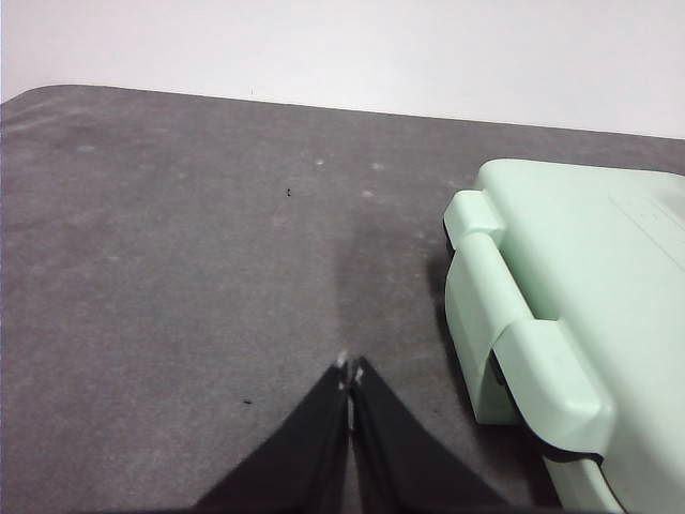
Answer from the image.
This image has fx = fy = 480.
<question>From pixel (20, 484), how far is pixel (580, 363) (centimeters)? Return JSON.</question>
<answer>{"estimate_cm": 23.3}</answer>
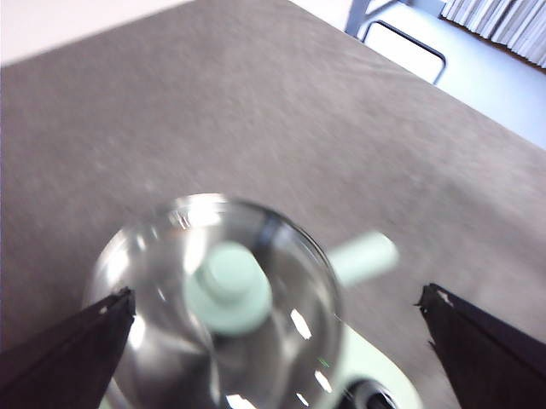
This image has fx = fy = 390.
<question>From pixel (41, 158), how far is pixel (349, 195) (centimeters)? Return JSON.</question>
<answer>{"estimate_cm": 37.8}</answer>
